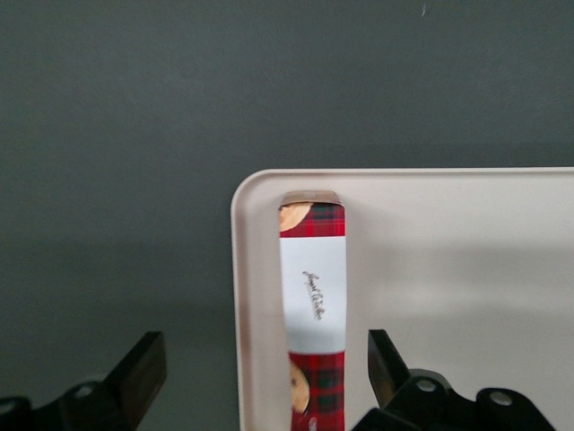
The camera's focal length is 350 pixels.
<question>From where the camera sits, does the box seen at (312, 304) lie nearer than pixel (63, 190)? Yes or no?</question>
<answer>yes</answer>
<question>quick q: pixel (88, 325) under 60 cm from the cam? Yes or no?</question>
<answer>yes</answer>
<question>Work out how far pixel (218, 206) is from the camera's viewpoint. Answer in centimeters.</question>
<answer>That's 28.8 cm.</answer>
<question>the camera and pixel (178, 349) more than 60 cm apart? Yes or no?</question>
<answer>no</answer>
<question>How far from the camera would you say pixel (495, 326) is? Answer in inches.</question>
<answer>Around 11.0 in.</answer>
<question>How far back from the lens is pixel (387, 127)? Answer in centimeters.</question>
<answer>The depth is 26.5 cm.</answer>
